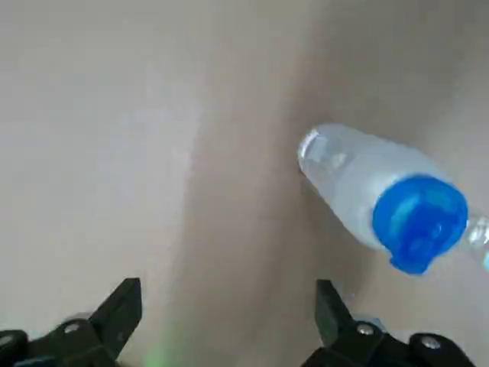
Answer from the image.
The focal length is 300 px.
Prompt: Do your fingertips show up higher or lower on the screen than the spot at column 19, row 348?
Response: higher

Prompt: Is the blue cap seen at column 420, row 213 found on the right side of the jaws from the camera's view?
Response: yep

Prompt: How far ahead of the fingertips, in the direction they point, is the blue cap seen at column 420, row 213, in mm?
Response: 43

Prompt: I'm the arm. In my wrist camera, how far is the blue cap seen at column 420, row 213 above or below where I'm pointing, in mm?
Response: up 29

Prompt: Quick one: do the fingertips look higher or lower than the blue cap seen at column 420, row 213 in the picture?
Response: lower

